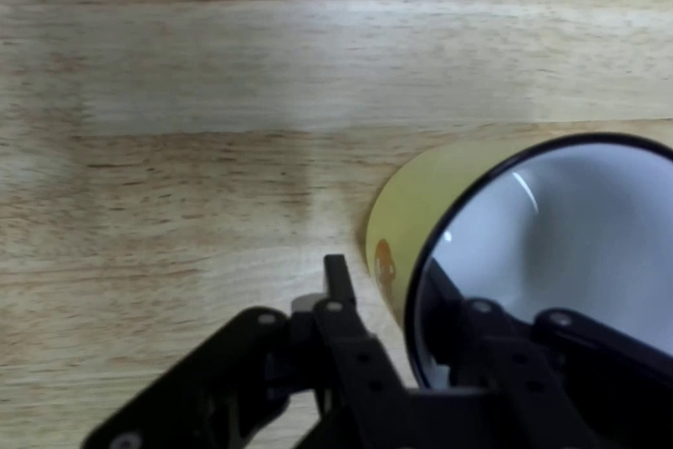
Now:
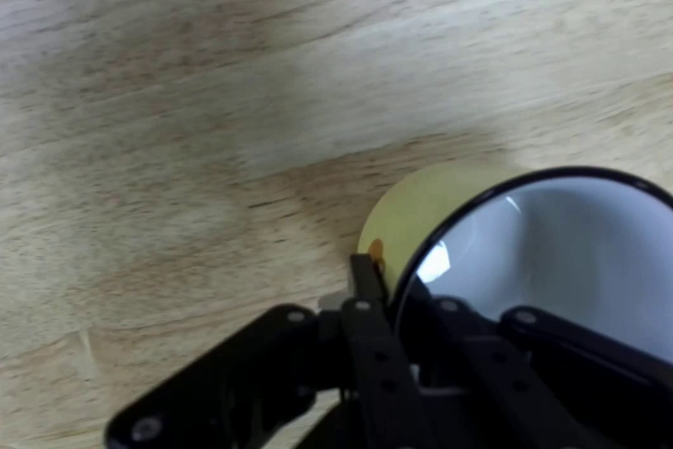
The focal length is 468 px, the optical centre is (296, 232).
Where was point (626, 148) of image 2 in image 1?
hidden
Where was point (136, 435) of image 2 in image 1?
on the gripper
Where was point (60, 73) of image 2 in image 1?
out of view
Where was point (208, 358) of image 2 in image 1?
on the gripper
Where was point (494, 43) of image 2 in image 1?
[373, 53]
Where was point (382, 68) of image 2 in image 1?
[257, 50]
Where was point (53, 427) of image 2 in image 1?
out of view
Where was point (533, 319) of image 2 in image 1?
on the gripper
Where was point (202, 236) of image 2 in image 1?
[30, 186]
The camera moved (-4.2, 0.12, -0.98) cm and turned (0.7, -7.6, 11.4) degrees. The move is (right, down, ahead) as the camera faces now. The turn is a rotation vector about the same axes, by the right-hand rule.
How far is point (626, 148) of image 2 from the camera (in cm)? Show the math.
Match in image 1: hidden, so can't triangulate
Depth by eye: about 20.5 cm
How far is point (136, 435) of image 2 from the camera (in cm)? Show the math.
Match in image 1: it moves with the camera, so can't triangulate
Depth by eye: about 8.3 cm
